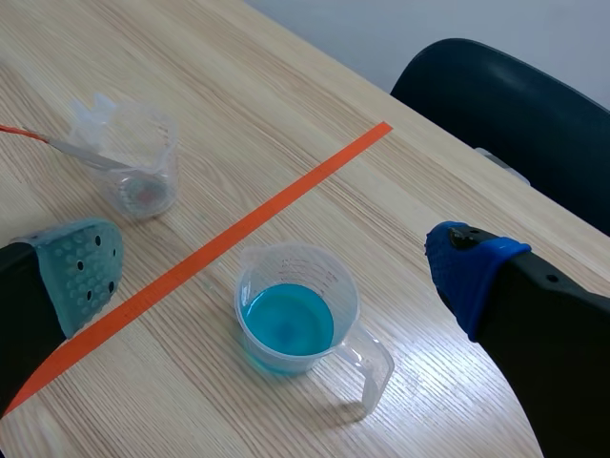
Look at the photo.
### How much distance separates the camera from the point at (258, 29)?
63.9 centimetres

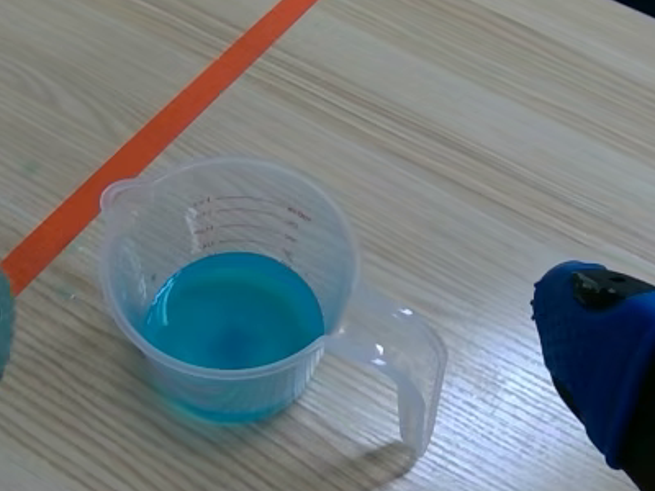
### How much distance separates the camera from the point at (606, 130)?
42.2 centimetres

